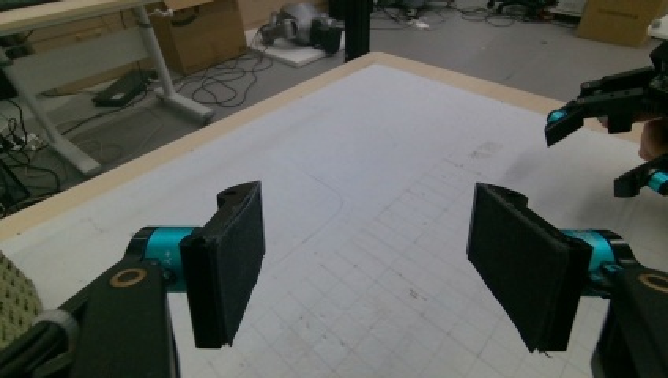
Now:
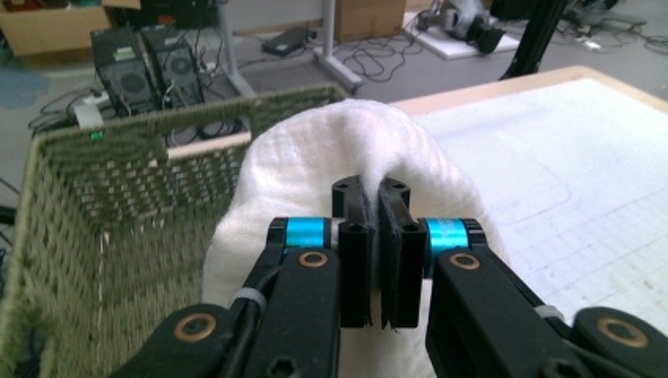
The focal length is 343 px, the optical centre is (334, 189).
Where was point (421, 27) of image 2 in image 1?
[266, 41]
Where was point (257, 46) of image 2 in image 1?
[89, 101]
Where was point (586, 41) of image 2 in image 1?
[416, 23]
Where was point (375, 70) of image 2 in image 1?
[228, 95]
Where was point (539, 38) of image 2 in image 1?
[359, 31]
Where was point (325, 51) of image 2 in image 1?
[165, 90]
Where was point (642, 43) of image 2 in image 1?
[459, 15]
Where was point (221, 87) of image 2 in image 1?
[46, 160]
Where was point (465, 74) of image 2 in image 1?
hidden
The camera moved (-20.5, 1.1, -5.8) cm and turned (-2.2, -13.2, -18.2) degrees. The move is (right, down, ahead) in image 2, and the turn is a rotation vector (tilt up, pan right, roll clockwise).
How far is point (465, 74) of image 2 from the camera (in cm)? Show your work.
In image 1: hidden, so can't triangulate
Depth ≈ 213.5 cm
